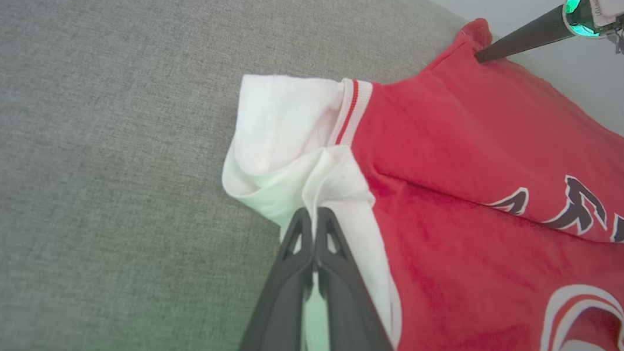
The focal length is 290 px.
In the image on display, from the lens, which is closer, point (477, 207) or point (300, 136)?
point (300, 136)

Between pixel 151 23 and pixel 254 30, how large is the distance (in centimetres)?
5.7

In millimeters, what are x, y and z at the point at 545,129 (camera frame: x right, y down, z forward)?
(190, -37, 224)

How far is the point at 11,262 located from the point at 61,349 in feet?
0.118

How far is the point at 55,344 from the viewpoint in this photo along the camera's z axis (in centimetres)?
9.7

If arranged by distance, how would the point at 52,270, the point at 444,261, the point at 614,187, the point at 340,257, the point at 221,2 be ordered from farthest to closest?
the point at 614,187
the point at 221,2
the point at 444,261
the point at 52,270
the point at 340,257

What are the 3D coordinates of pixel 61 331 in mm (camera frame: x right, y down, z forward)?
(-88, 55, 99)

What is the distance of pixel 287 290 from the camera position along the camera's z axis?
0.068 meters

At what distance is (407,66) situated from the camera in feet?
0.685

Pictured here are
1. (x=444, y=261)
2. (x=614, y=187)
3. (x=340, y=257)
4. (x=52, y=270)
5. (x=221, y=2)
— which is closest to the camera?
(x=340, y=257)

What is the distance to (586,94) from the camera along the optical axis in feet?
1.023

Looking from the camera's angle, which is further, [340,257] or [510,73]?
[510,73]

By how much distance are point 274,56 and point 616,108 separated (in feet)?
1.394

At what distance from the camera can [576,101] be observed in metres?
0.291

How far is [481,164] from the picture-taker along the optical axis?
0.497 ft

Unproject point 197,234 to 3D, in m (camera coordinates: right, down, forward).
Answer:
(-0.048, 0.025, 0.122)

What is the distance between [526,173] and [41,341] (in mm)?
248

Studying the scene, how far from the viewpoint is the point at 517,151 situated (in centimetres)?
19.3

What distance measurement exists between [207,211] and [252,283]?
3.6cm

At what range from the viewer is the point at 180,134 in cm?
13.4

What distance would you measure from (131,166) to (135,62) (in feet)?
0.186

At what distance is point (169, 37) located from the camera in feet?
0.502
